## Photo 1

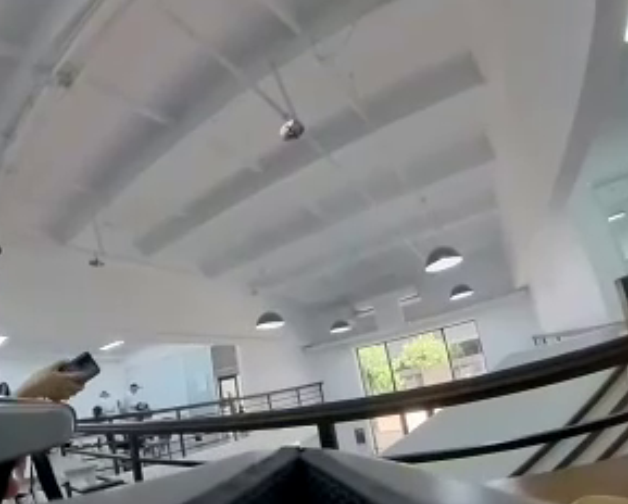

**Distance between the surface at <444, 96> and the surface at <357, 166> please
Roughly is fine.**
around 1.5 m

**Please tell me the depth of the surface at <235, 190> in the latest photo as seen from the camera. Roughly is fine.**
around 4.6 m

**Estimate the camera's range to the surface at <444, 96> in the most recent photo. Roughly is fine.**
around 3.5 m

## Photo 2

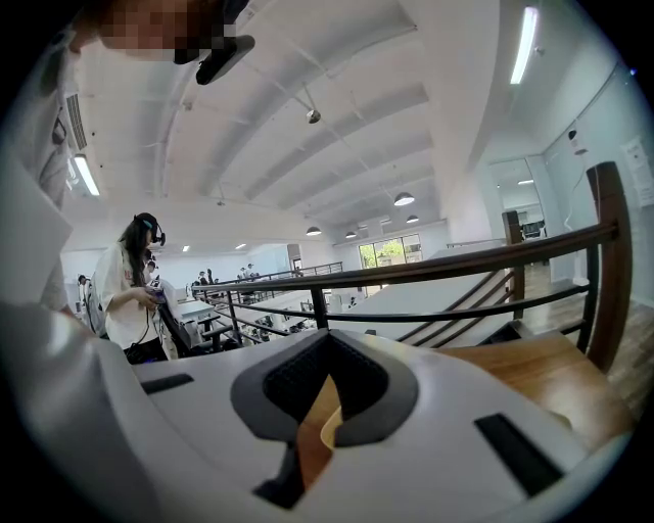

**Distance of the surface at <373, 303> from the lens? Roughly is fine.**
around 2.2 m

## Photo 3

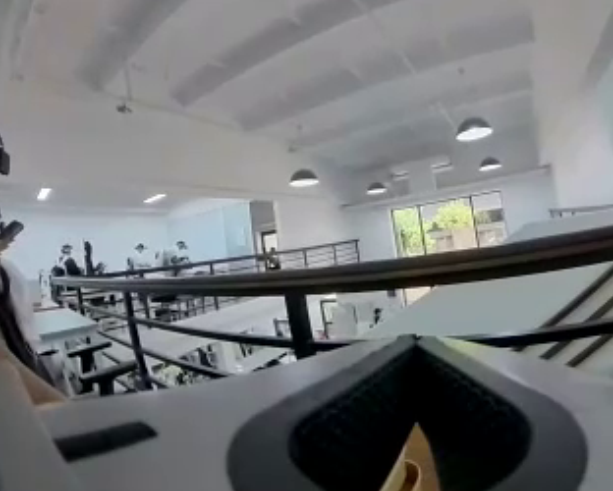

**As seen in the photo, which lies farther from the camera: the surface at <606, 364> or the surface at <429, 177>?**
the surface at <429, 177>

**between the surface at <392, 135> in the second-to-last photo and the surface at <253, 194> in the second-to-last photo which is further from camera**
the surface at <253, 194> in the second-to-last photo

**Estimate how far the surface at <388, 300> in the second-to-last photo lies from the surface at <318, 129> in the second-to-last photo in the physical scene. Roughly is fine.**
around 3.6 m

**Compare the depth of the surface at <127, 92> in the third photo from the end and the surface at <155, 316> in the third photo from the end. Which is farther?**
the surface at <155, 316> in the third photo from the end

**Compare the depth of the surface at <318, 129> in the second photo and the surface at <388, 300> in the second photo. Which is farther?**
the surface at <318, 129> in the second photo

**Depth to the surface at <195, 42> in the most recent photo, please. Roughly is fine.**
around 3.6 m

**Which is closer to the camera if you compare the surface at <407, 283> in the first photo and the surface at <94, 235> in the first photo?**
the surface at <94, 235> in the first photo

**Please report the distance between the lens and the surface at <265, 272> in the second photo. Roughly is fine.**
around 5.8 m

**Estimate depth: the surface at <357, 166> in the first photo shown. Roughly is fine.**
around 4.6 m

